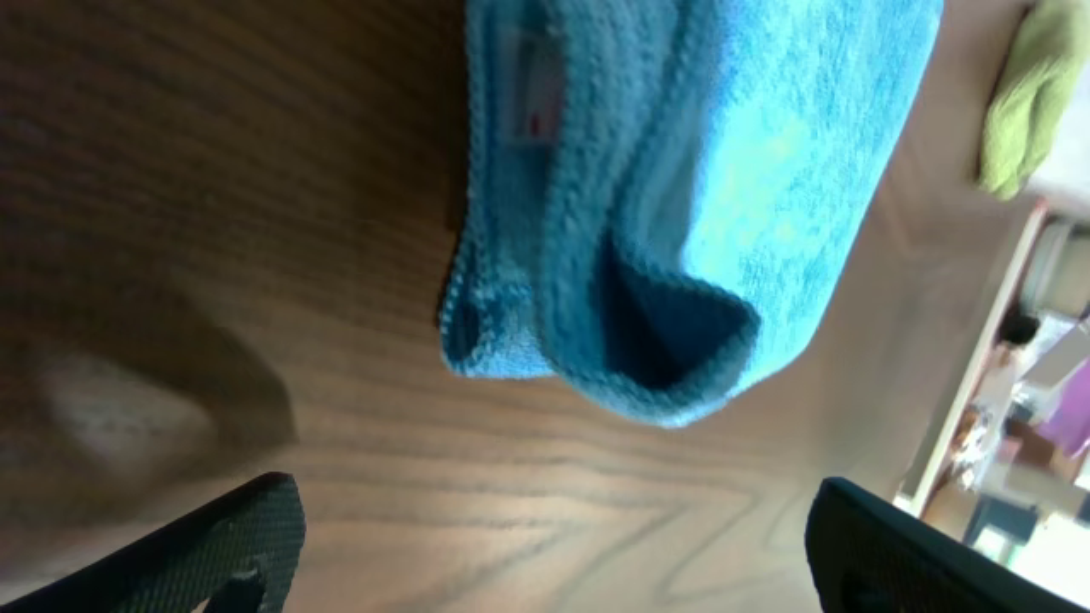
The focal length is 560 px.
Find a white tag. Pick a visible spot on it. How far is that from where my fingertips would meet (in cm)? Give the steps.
Where the fingertips would meet: pixel (542, 503), depth: about 9.5 cm
White tag: pixel (532, 60), depth: about 9.6 cm
Forward = object depth - fingertip depth = 9.6 - 9.5 = 0.1 cm
Right of the fingertips: about -0.2 cm
Down from the fingertips: about -7.7 cm
Straight-line distance = sqrt(forward^2 + right^2 + down^2) = sqrt(0.1^2 + (-0.2)^2 + (-7.7)^2) = 7.7 cm
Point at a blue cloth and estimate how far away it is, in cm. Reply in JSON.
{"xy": [659, 230], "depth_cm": 10.7}
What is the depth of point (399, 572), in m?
0.141
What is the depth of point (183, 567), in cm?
6.7
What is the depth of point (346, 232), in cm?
10.2
